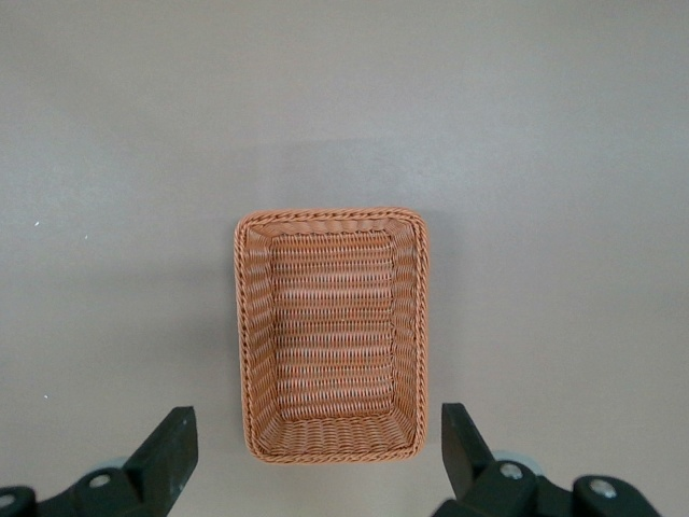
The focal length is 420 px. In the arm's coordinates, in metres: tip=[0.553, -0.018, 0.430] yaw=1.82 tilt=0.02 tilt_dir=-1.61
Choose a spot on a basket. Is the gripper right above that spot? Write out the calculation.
Basket: at (333, 335)
Where the gripper would land: (342, 270)
Error right in the image ≈ -0.014 m
Error up in the image ≈ -0.093 m
Image right, in the arm's axes = (cos(yaw), sin(yaw)) = (cos(1.82), sin(1.82)) = (-0.247, 0.969)
Image up, in the arm's axes = (-sin(yaw), cos(yaw)) = (-0.969, -0.247)
Move = error right × image right + error up × image up = -0.014 × (-0.247, 0.969) + (-0.093) × (-0.969, -0.247) = (0.094, 0.009) m
New position = tip + move = (0.553, -0.018) + (0.094, 0.009) = (0.647, -0.009) m
Length of the move = √(0.094² + 0.009²) = 0.094 m
Lined up (within 0.02 m)? 0.094 ≥ 0.02, so no
